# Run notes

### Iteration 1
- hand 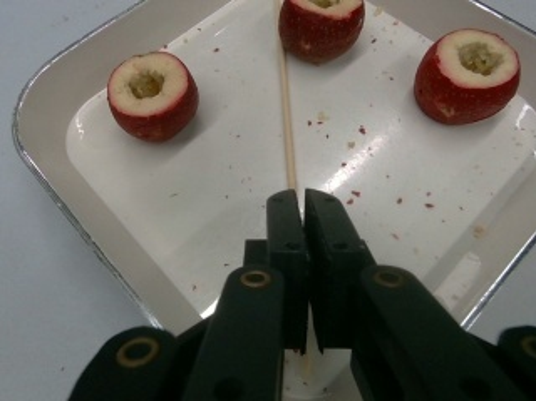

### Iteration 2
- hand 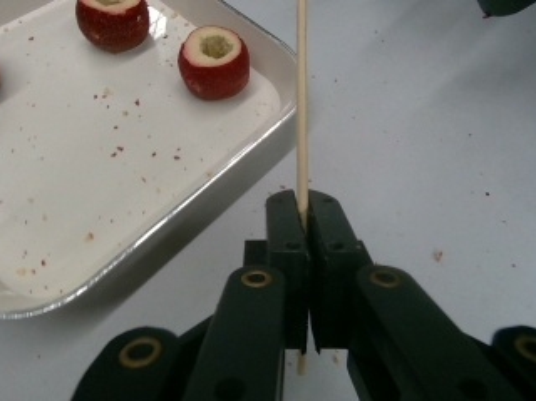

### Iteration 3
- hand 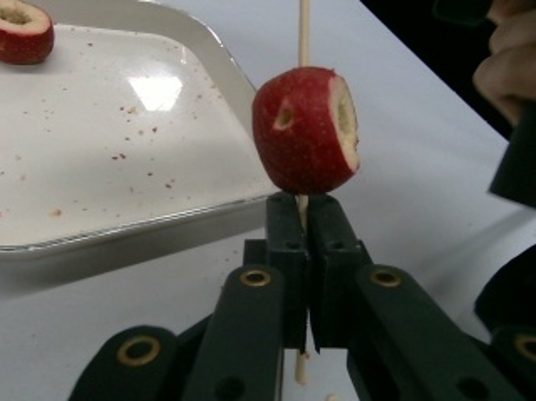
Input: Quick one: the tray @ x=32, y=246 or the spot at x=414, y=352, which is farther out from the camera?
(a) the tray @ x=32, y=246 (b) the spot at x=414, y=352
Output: a
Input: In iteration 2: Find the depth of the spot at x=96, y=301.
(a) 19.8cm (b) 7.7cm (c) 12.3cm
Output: c
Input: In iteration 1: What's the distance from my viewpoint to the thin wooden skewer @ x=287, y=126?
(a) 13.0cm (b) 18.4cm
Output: a
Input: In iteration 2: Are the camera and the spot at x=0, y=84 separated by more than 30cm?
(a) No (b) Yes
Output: a
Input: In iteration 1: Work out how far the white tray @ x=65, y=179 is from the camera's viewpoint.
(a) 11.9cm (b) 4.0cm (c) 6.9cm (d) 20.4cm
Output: a
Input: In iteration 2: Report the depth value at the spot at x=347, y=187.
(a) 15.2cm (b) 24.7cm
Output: a
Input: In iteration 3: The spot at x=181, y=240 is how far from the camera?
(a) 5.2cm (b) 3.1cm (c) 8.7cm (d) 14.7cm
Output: d
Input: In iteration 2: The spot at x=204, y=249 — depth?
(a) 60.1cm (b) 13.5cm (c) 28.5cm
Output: b
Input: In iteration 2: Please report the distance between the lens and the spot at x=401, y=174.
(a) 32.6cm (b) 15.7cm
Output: b
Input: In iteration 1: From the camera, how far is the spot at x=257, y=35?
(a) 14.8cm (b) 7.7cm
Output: a
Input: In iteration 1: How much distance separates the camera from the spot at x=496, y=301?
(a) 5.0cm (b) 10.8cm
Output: b
